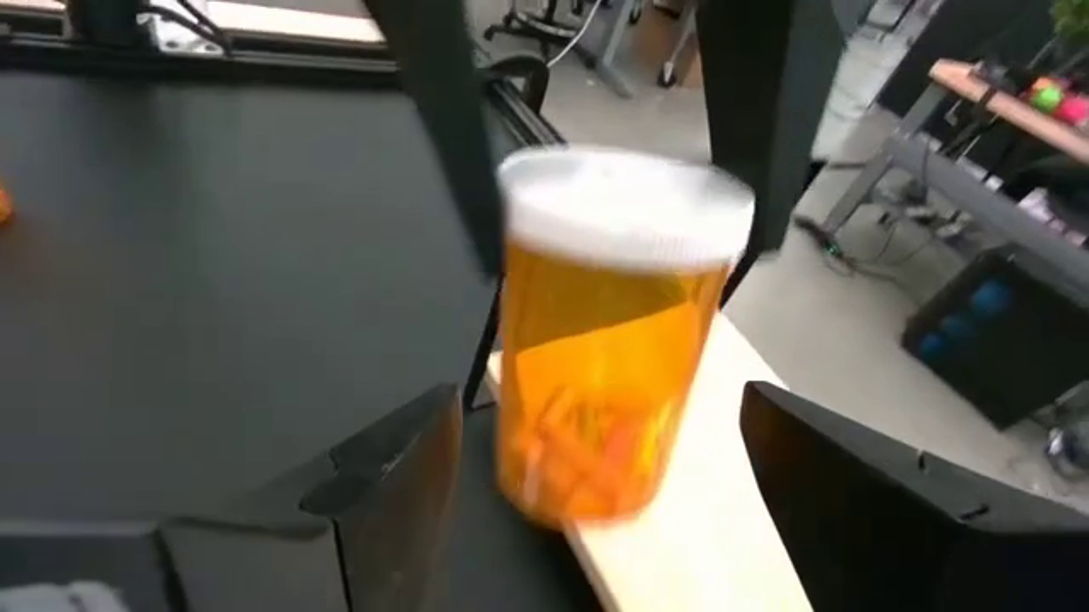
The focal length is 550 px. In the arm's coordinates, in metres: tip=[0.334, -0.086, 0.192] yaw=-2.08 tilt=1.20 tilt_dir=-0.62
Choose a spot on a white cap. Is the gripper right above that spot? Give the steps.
White cap: at (610, 206)
Spot straight below the gripper: (600, 402)
Gap right in the image ≈ -0.012 m
Gap up in the image ≈ 0.007 m
Image right, in the arm's axes = (cos(yaw), sin(yaw)) = (cos(-2.08), sin(-2.08)) = (-0.487, -0.873)
Image up, in the arm's axes = (-sin(yaw), cos(yaw)) = (0.873, -0.487)
Move = gap right × image right + gap up × image up = -0.012 × (-0.487, -0.873) + 0.007 × (0.873, -0.487) = (0.012, 0.007) m
New position = tip + move = (0.334, -0.086) + (0.012, 0.007) = (0.346, -0.079) m
Distance to move = √(0.012² + 0.007²) = 0.014 m
Lined up (within 0.02 m)? 0.014 < 0.02, so yes
